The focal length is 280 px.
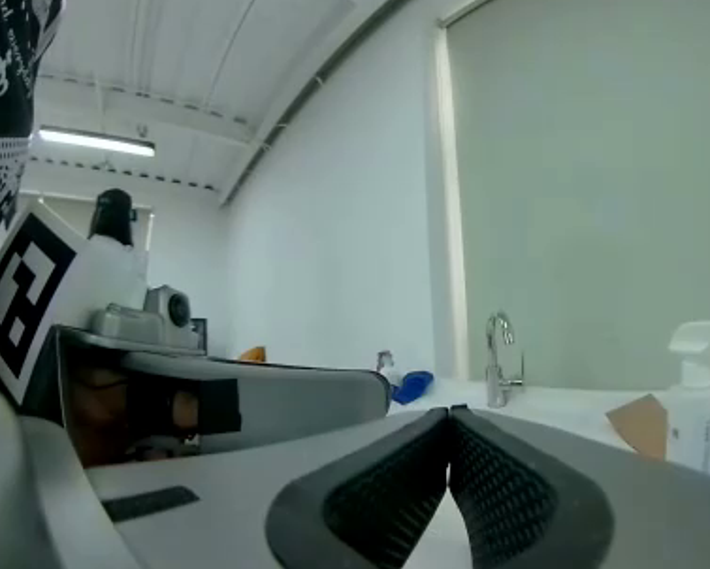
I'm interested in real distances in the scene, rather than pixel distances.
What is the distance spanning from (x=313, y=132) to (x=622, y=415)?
211.1cm

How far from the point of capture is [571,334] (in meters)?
0.66

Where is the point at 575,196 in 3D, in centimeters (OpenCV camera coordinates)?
(65.1, -27.0, 65.2)

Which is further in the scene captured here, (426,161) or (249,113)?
(249,113)

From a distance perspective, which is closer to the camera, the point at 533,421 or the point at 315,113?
the point at 533,421

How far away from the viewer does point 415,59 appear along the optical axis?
1.07m

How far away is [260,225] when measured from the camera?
2.52 m

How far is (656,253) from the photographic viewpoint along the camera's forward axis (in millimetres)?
462

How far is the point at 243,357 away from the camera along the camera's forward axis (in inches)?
91.65

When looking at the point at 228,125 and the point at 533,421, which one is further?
the point at 228,125

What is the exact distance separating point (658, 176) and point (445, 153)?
795mm

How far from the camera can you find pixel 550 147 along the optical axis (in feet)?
2.34

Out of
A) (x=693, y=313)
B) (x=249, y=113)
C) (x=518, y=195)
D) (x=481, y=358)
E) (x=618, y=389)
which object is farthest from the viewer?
(x=249, y=113)

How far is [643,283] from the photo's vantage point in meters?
0.49

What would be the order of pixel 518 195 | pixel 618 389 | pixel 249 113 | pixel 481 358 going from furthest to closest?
pixel 249 113 → pixel 481 358 → pixel 518 195 → pixel 618 389

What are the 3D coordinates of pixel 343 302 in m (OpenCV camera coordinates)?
(-0.054, 0.084, 1.363)

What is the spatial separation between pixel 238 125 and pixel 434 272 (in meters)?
2.60

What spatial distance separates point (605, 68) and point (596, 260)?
67.6 centimetres

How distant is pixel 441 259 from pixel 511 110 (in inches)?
25.26

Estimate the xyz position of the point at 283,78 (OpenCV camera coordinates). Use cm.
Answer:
(-66.7, -159.5, 202.0)

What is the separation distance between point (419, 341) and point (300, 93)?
2075 mm

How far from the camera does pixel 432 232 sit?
0.96m

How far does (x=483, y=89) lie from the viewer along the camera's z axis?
3.069 ft
